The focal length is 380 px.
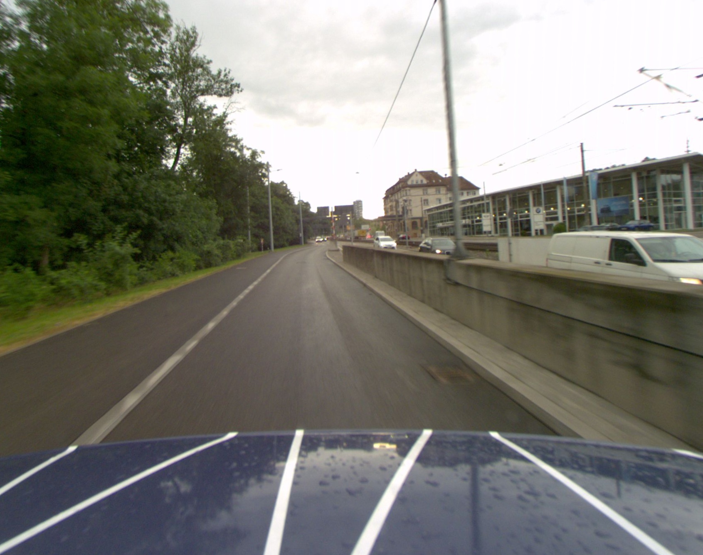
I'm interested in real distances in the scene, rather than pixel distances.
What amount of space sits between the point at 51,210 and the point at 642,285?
1821 cm

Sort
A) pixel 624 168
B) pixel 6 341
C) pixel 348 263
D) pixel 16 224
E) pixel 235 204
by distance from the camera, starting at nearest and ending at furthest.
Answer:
pixel 6 341
pixel 16 224
pixel 348 263
pixel 235 204
pixel 624 168

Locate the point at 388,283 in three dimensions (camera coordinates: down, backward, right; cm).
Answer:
(12, -1079, 94)

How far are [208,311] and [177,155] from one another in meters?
23.6

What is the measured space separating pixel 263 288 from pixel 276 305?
3.39 meters

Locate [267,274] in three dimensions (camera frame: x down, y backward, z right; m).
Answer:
(-0.13, -16.91, -3.92)

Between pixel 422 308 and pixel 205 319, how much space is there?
14.6ft

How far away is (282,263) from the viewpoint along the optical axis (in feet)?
82.6

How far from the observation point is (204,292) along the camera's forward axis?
11.6 meters

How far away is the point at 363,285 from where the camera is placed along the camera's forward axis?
1197 cm

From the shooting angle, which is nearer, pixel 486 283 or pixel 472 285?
pixel 486 283

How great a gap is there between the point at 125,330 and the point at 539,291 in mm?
6721

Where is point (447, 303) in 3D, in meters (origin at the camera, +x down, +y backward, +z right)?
(0.40, -6.46, 1.48)

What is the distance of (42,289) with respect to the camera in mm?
7936

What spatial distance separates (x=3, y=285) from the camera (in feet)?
27.5

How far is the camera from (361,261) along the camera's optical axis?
1575 cm

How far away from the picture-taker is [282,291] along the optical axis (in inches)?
469

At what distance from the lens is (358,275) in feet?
48.6

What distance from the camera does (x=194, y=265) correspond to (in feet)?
63.2

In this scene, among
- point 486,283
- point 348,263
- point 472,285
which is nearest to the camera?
point 486,283

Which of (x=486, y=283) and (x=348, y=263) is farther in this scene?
(x=348, y=263)

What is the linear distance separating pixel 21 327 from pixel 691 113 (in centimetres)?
2365

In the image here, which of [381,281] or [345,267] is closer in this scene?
[381,281]
